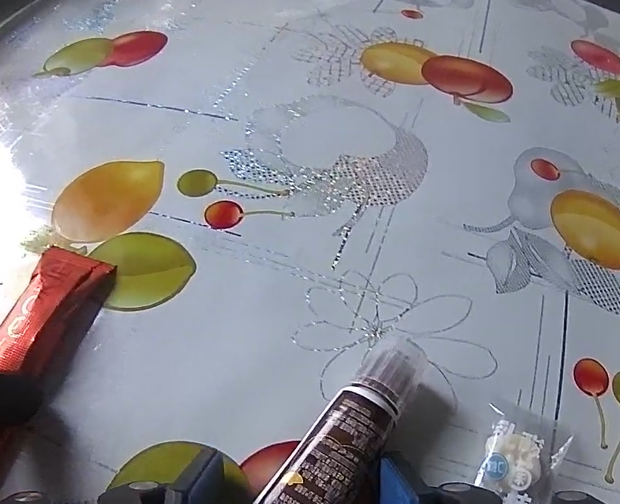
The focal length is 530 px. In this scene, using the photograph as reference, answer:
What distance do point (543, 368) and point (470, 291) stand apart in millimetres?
44

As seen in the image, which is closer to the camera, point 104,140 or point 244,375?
point 244,375

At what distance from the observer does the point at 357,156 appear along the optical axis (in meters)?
0.270

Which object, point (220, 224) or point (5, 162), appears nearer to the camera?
point (220, 224)

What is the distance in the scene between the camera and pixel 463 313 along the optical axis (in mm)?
208

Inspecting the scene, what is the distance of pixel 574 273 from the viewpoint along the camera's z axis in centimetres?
22.6

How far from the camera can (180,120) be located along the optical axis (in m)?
0.289

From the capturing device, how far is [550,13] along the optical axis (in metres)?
0.433

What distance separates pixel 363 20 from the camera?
1.247 ft

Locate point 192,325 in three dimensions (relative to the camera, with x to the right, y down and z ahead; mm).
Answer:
(-46, 28, 201)

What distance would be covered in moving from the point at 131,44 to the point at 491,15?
0.967 feet

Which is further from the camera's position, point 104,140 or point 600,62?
point 600,62

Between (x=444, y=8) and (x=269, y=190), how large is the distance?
27.7cm

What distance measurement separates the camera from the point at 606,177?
275mm

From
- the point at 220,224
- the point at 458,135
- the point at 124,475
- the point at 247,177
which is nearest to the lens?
the point at 124,475

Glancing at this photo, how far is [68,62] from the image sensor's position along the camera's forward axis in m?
0.342

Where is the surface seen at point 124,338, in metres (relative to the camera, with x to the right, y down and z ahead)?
(-0.073, 0.033, 0.196)

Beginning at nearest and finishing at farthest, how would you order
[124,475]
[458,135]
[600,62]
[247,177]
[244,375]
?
1. [124,475]
2. [244,375]
3. [247,177]
4. [458,135]
5. [600,62]

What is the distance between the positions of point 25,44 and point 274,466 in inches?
15.25

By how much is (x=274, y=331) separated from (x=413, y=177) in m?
0.112

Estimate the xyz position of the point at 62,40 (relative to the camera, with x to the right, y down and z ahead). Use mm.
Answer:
(-192, -175, 366)

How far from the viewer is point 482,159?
0.274 m

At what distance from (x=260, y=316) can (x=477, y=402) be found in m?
0.089
